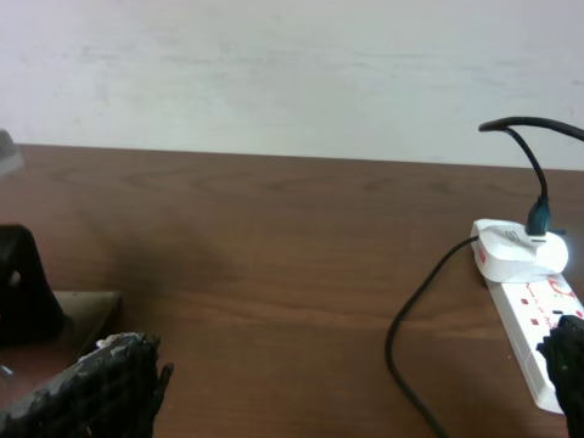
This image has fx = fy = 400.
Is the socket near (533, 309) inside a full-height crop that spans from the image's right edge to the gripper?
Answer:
yes
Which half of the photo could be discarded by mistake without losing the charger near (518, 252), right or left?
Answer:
left
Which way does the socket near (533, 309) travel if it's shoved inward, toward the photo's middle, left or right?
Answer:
left
